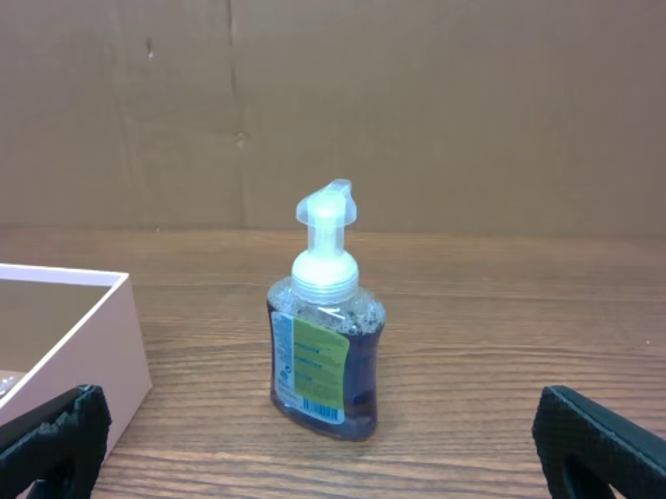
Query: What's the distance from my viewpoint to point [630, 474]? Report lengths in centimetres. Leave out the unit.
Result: 6.9
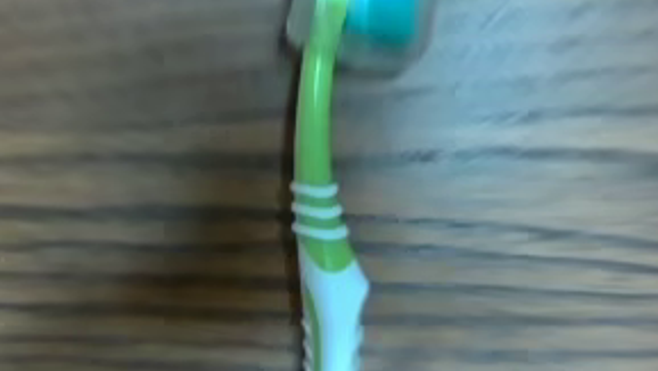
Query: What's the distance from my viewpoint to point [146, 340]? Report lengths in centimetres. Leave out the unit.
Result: 13.4
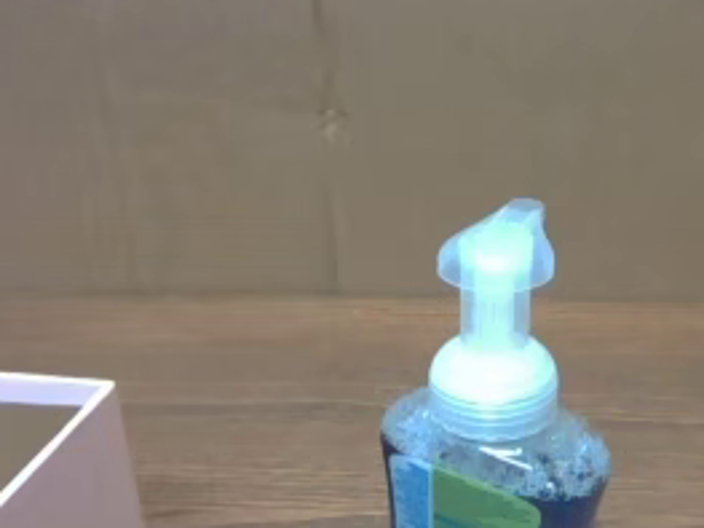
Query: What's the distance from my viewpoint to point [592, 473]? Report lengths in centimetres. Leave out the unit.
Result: 27.0
